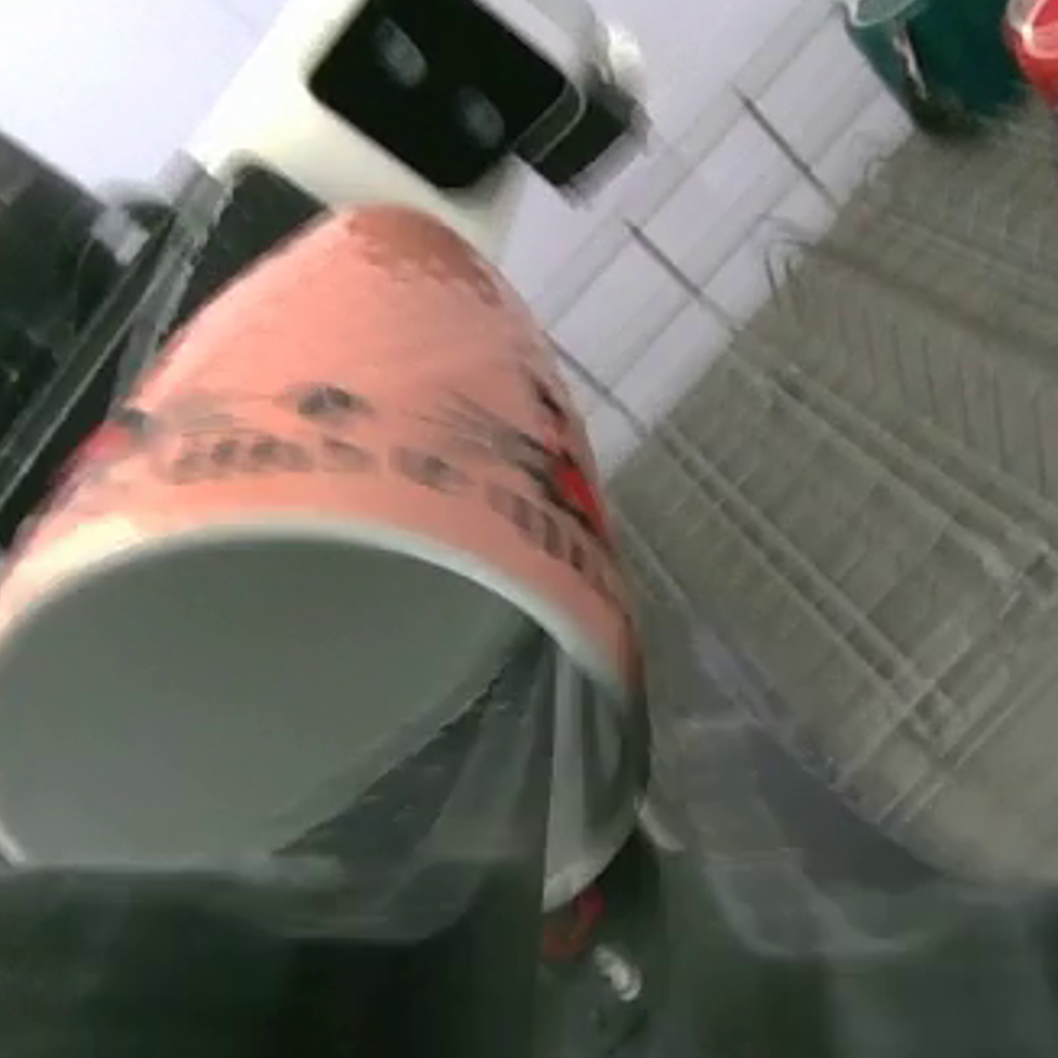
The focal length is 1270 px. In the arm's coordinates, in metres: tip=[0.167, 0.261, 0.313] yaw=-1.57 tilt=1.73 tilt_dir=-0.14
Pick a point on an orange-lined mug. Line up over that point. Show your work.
Orange-lined mug: pixel (328, 519)
Where the gripper would land: (615, 628)
Offset right in the picture ≈ 0.006 m (measured parallel to the ground, though from here the point appears left of the landing spot)
Offset up in the picture ≈ -0.022 m (measured parallel to the ground, though from here the point appears above the landing spot)
Picture right, in the arm's axes = (cos(yaw), sin(yaw)) = (cos(-1.57), sin(-1.57)) = (0.001, -1.000)
Picture up, in the arm's axes = (-sin(yaw), cos(yaw)) = (1.000, 0.001)
Move = offset right × picture right + offset up × picture up = 0.006 × (0.001, -1.000) + (-0.022) × (1.000, 0.001) = (-0.022, -0.006) m
New position = tip + move = (0.167, 0.261) + (-0.022, -0.006) = (0.145, 0.255) m
Distance to move = √((-0.022)² + (-0.006)²) = 0.023 m
Lined up already (within 0.02 m)? 0.023 ≥ 0.02, so no
